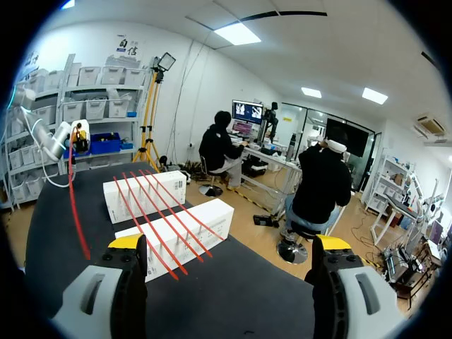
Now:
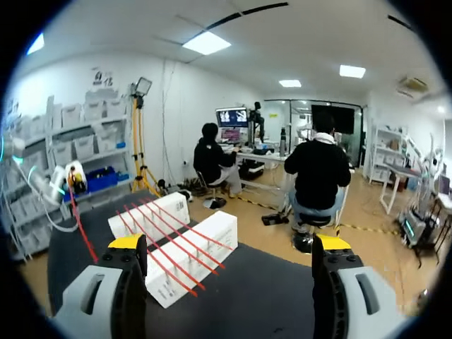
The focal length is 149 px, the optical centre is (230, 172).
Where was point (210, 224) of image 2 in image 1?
[205, 210]
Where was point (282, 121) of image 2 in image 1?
[295, 127]
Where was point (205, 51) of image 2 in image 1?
[234, 42]
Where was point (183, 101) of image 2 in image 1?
[202, 85]
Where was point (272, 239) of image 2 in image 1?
[259, 240]
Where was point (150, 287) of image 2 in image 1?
hidden
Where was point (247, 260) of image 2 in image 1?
[234, 254]
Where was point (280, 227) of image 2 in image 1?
[269, 229]
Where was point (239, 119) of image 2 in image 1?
[253, 115]
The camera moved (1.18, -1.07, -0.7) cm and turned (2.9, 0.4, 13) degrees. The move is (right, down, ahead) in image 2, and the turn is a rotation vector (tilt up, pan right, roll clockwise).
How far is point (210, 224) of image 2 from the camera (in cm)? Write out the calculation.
Same point in image 1: (205, 210)
Lens distortion: small
Without the rotation = (205, 210) rotated by (-2.9, -0.4, -13) degrees = (214, 223)
Shift in x = 214 - 210 = 4 px, too small to triangulate
Depth: about 34.4 cm
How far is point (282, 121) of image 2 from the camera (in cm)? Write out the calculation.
Same point in image 1: (295, 127)
Lens distortion: too large to triangulate
Depth: about 541.0 cm
